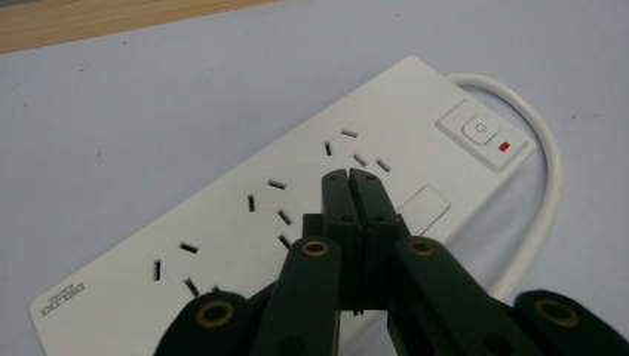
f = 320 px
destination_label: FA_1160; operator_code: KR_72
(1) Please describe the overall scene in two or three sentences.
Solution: A white power strip with several sockets lies diagonally on a pale surface, with its white cable curving away at the right. A black gripper extends into view from the bottom of the image, partly covering the strip. A strip of light brown, wood-like material is visible at the upper left.
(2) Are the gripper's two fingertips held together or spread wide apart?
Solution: Held together
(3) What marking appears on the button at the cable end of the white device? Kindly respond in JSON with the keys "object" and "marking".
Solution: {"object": "button", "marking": "power symbol"}
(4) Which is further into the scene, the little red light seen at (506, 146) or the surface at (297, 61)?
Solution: The surface at (297, 61).
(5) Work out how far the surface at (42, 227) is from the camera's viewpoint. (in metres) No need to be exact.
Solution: 0.16 metres.
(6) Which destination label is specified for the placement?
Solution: FA_1160
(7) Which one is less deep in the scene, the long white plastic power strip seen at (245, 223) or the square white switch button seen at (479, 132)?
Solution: The long white plastic power strip.
